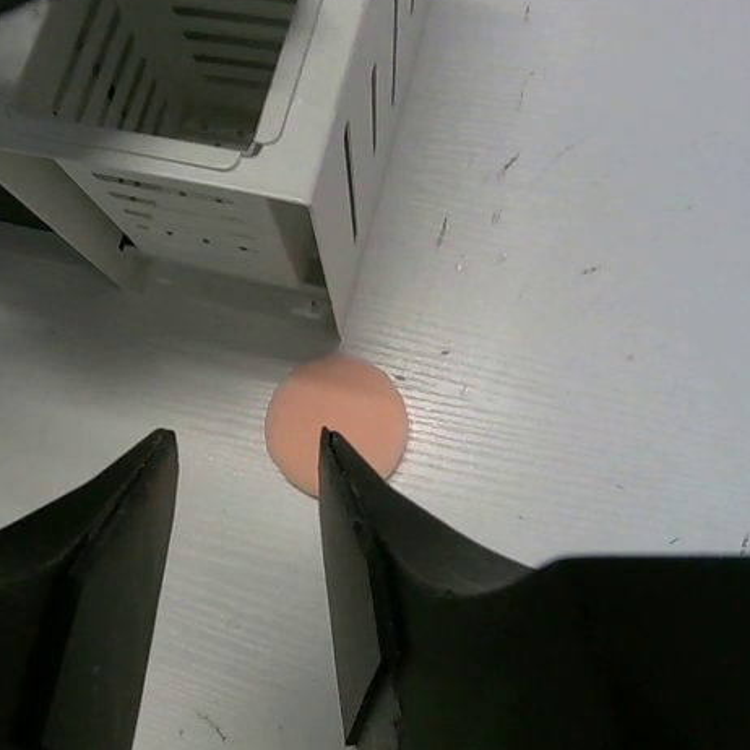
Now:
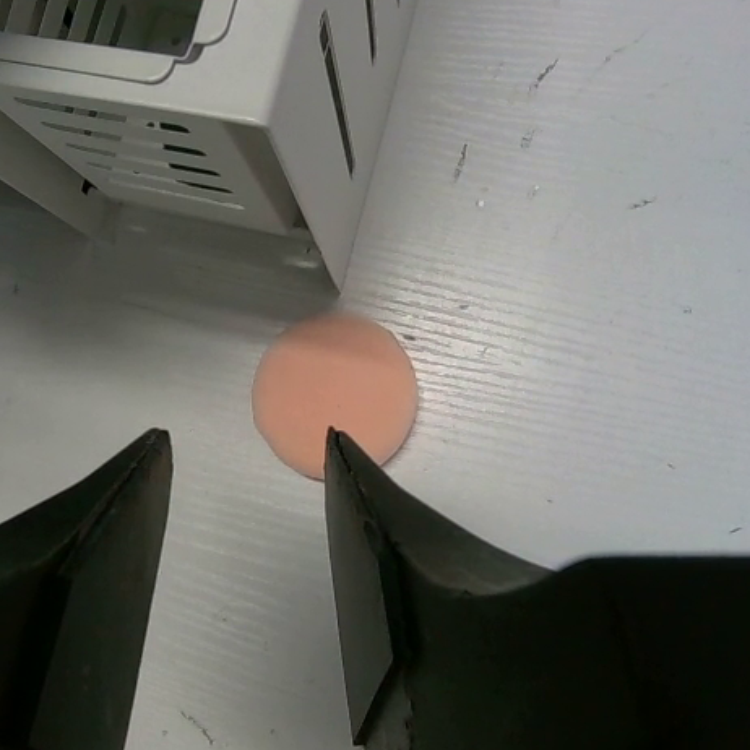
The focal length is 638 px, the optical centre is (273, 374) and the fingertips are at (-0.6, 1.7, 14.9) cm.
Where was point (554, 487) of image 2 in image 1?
[524, 506]
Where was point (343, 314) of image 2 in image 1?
[344, 357]
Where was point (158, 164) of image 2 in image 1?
[199, 228]
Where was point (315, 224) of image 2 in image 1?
[331, 283]
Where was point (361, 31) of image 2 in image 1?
[368, 132]
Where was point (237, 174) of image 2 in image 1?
[268, 239]
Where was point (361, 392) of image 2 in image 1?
[360, 423]
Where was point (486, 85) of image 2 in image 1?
[462, 171]
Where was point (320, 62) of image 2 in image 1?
[342, 157]
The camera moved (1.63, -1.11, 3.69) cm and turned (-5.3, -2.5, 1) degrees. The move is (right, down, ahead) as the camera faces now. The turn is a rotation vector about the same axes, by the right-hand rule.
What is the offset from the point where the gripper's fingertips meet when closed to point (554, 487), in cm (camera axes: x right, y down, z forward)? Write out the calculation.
Match in image 1: (524, 506)
Lens distortion: small
Corrected for the turn = (524, 506) rotated by (5.3, 2.5, -1) degrees = (555, 443)
Parallax in y = 443 − 487 = -44 px
Pixels from centre = 443 − 374 = 69 px
Depth = (focal length × move down − pixels from centre × move ahead) ÷ parallax = (638 × (-1.11) − 69 × 3.69) ÷ (-44) = (-708.18 − 254.61) ÷ (-44) = -962.79 ÷ (-44) = 21.9 cm
Right of the camera = (x − centre x) × depth ÷ focal length = (554 − 273) × 21.9 ÷ 638 = 9.6 cm
Down from the camera = (y − centre y) × depth ÷ focal length = (487 − 374) × 21.9 ÷ 638 = 3.9 cm
Offset = (right, down, depth) − fingertips = (9.6, 3.9, 21.9) − (-0.6, 1.7, 14.9) = (10.2, 2.2, 7.0) cm
Would the fingertips close on that exact spot? no
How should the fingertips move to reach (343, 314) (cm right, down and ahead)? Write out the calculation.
Match in image 1: (344, 357)
Lens distortion: small
Corrected for the turn = (344, 357) rotated by (5.3, 2.5, -1) degrees = (372, 296)
Parallax in x = 372 − 343 = 29 px
Pixels from centre = 372 − 273 = 99 px
Depth = (focal length × move right − pixels from centre × move ahead) ÷ parallax = (638 × 1.63 − 99 × 3.69) ÷ 29 = (1039.94 − 365.31) ÷ 29 = 674.63 ÷ 29 = 23.3 cm
Right of the camera = (x − centre x) × depth ÷ focal length = (343 − 273) × 23.3 ÷ 638 = 2.6 cm
Down from the camera = (y − centre y) × depth ÷ focal length = (314 − 374) × 23.3 ÷ 638 = -2.2 cm
Offset = (right, down, depth) − fingertips = (2.6, -2.2, 23.3) − (-0.6, 1.7, 14.9) = (3.2, -3.9, 8.4) cm
Would the fingertips close on that exact spot? no
